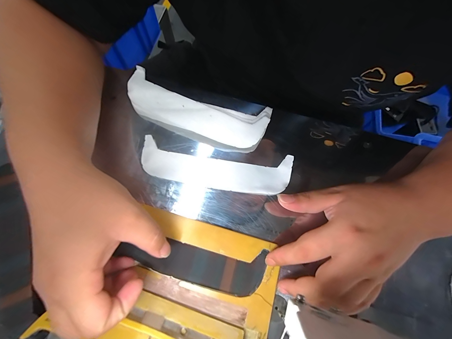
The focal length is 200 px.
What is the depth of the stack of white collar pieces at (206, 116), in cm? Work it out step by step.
Edge pixels: (127, 89), (265, 133)
True size ≈ 19.9 cm
Size in the image = sqrt((265 - 127)^2 + (133 - 89)^2) = 145 px
Depth = focal length * true size / size in the image = 200 * 19.9 / 145 = 27.4 cm
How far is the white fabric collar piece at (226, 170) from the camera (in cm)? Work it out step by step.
Edge pixels: (141, 155), (291, 176)
True size ≈ 19.8 cm
Size in the image = sqrt((291 - 141)^2 + (176 - 155)^2) = 151 px
Depth = focal length * true size / size in the image = 200 * 19.8 / 151 = 26.2 cm
